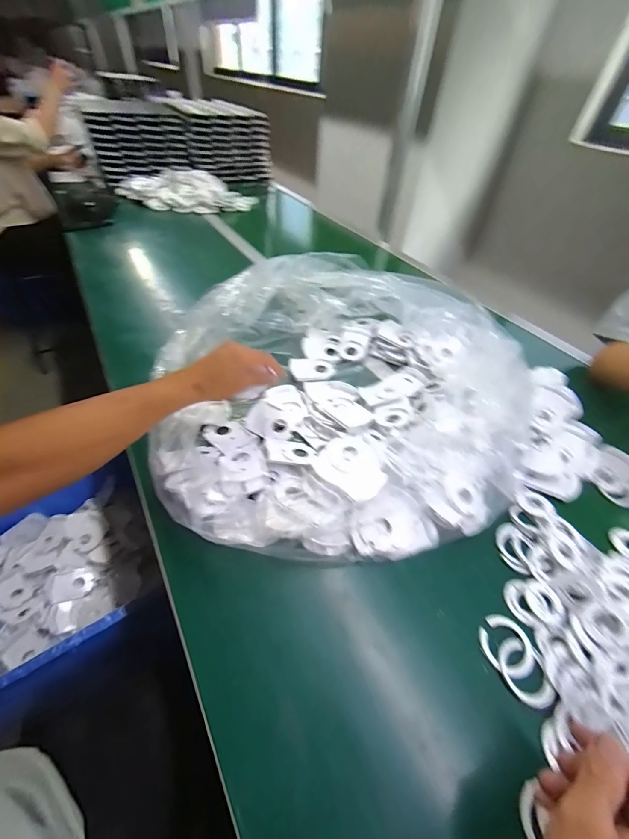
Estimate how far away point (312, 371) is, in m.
0.628
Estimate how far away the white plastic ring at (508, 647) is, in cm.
35.2
